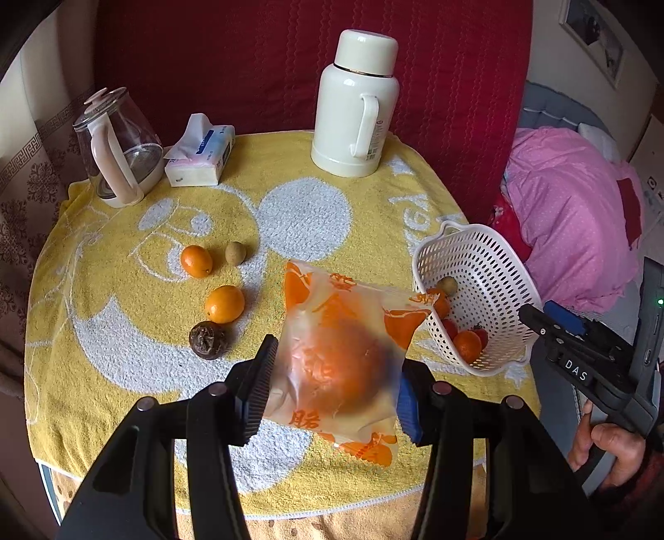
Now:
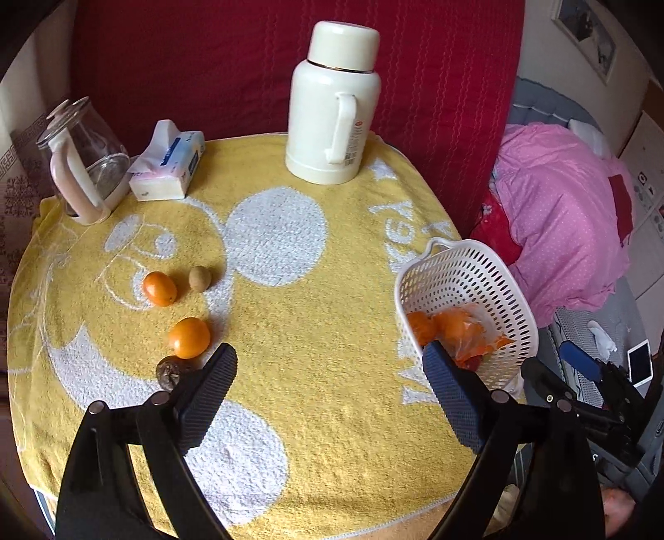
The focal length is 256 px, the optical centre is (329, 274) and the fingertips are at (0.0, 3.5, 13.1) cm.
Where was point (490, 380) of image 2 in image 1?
[497, 354]
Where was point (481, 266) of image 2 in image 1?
[490, 249]
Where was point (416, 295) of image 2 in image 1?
[431, 274]
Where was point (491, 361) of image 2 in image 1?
[501, 337]
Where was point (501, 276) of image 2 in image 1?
[508, 260]
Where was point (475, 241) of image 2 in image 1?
[485, 226]
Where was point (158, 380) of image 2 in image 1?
[190, 344]
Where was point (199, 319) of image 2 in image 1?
[235, 287]
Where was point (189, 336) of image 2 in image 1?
[225, 301]
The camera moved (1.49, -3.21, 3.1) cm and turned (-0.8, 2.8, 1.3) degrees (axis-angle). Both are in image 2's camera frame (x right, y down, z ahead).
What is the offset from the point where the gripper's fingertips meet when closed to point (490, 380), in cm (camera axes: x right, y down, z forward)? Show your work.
In image 1: (497, 354)
Lens distortion: too large to triangulate
Depth ~ 22.1 cm
Right of the camera ~ 17.6 cm
Down from the camera ~ 11.6 cm
Offset = (right, down, depth) - fingertips = (17.6, 11.6, 22.1) - (0.0, 3.5, 13.1) = (17.6, 8.1, 9.0) cm
Between the fingers? no
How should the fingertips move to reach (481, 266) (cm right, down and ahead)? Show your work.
In image 1: (490, 249)
Lens distortion: too large to triangulate
Depth ~ 27.9 cm
Right of the camera ~ 19.0 cm
Down from the camera ~ -1.0 cm
Offset = (right, down, depth) - fingertips = (19.0, -1.0, 27.9) - (0.0, 3.5, 13.1) = (19.0, -4.5, 14.8) cm
Between the fingers? no
